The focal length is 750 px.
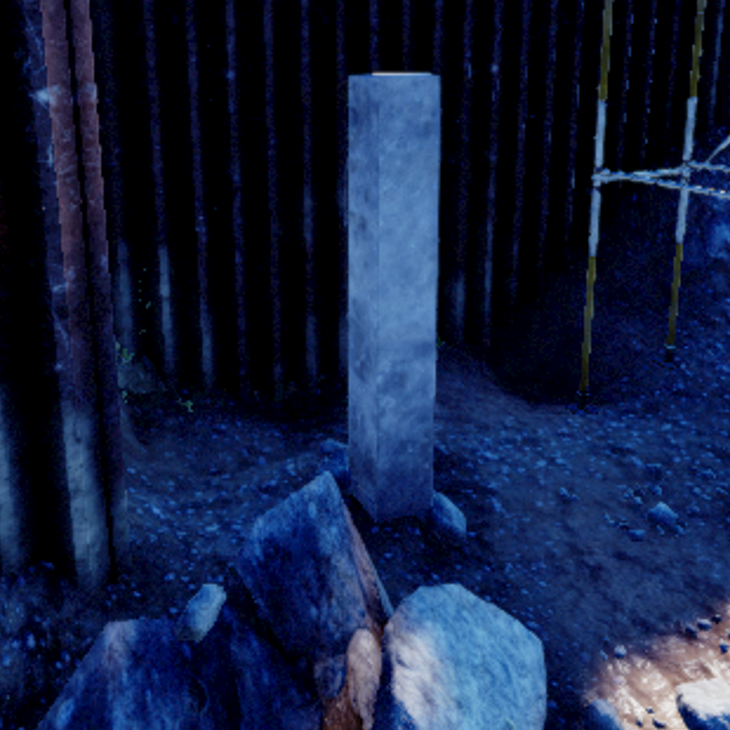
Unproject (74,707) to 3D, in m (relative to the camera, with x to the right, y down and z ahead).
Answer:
(-1.53, 1.71, 4.25)

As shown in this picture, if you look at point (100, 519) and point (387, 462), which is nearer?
point (100, 519)

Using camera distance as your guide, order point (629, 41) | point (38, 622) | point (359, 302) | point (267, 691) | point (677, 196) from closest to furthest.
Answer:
1. point (267, 691)
2. point (38, 622)
3. point (359, 302)
4. point (629, 41)
5. point (677, 196)

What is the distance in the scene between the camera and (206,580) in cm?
675

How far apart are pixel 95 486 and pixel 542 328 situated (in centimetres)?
810

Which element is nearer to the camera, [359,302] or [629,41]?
[359,302]

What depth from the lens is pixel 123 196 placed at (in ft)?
29.1

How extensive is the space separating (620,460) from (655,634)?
272cm

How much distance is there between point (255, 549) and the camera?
4979mm

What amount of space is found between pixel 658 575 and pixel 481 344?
17.5 ft

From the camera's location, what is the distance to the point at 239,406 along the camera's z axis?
10.6 m

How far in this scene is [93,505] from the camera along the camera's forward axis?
5.90 metres

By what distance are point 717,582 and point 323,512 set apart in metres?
4.09

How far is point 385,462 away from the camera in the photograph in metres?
7.40

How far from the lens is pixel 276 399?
1089 centimetres

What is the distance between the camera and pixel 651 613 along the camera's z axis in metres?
7.01

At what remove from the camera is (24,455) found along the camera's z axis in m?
5.58

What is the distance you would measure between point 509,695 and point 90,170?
4.43 m

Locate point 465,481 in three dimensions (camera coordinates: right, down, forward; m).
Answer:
(1.06, 1.18, 8.76)

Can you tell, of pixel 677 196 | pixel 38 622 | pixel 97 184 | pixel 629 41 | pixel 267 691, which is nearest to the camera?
pixel 267 691

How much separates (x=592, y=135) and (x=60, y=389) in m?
9.43

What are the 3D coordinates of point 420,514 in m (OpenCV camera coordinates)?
(0.51, 1.36, 7.82)

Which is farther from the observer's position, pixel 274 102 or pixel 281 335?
pixel 281 335
